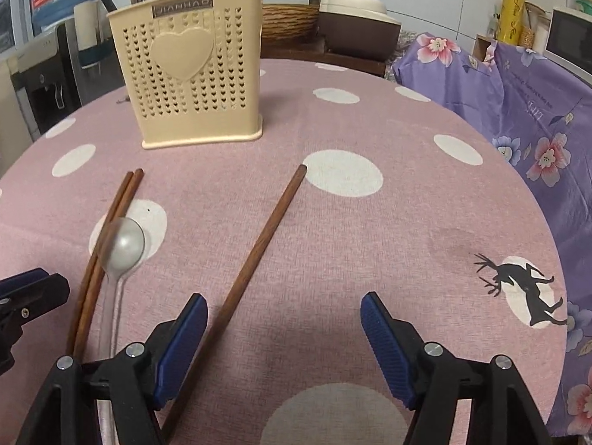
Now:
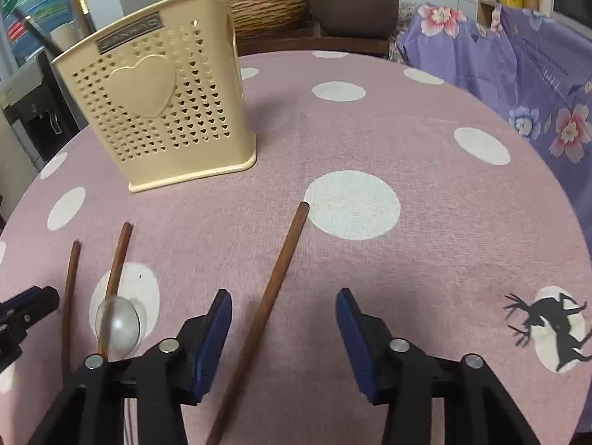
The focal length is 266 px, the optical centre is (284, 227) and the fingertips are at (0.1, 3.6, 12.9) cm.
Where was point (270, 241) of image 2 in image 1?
[272, 190]
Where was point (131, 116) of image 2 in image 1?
[164, 77]
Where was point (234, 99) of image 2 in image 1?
[254, 78]
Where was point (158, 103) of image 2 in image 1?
[191, 69]
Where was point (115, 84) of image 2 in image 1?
[158, 45]
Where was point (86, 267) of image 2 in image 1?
[92, 204]
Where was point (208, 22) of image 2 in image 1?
[249, 11]
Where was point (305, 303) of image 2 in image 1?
[300, 236]
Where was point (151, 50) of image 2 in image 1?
[197, 23]
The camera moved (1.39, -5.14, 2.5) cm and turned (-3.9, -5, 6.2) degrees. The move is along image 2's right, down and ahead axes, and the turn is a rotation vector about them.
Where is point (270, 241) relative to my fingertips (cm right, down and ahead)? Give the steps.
Same point in image 1: (272, 190)
Lens distortion: small
With the camera's turn undone = (272, 190) rotated by (3.9, 5, -6.2) degrees = (290, 172)
Disparity in y = 172 - 241 = -69 px
Pixels from centre = 172 - 227 = -55 px
Depth = (focal length * move down - pixels from centre * move ahead) / disparity = (266 * (-5.14) - (-55) * 2.5) / (-69) = (-1367.24 - (-137.5)) / (-69) = -1229.74 / (-69) = 17.8 cm
Right of the camera = (x - centre x) * depth / focal length = (270 - 284) * 17.8 / 266 = -0.9 cm
Down from the camera = (y - centre y) * depth / focal length = (241 - 227) * 17.8 / 266 = 0.9 cm
From the fingertips = (right, down, depth) - fingertips = (-0.9, 0.9, 17.8) - (0.1, 3.6, 12.9) = (-1.0, -2.7, 4.9) cm
Between the fingers? no
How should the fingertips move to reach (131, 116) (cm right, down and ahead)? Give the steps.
Same point in image 1: (164, 77)
Lens distortion: too large to triangulate
Depth by eye ~ 17.1 cm
Right of the camera ~ -12.0 cm
Down from the camera ~ -8.7 cm
From the fingertips = (right, down, depth) - fingertips = (-12.0, -8.7, 17.1) - (0.1, 3.6, 12.9) = (-12.1, -12.3, 4.2) cm
Between the fingers? no
